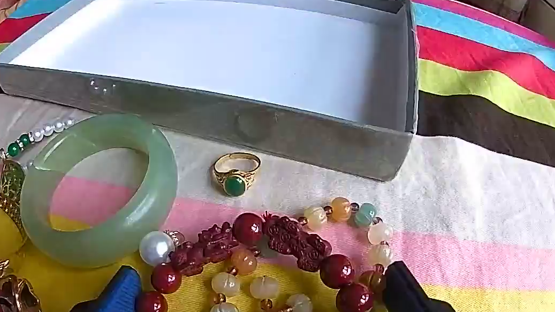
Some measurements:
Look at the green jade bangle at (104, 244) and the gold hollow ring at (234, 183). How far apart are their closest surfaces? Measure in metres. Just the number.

0.016

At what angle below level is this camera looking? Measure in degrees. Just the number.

49

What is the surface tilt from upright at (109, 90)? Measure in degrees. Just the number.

2

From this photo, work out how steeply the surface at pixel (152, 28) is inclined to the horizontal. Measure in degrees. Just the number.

1

